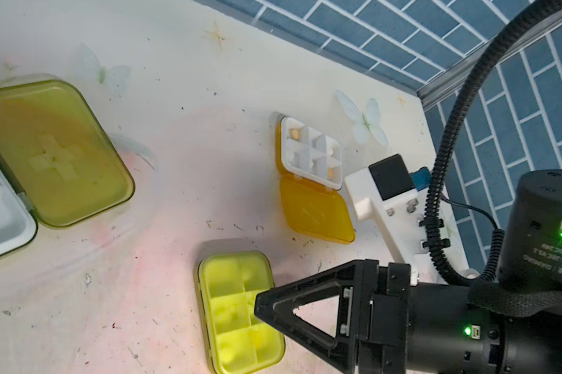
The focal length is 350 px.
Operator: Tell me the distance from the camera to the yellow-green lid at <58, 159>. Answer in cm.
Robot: 25.5 centimetres
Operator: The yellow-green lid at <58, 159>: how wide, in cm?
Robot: 7.2 centimetres
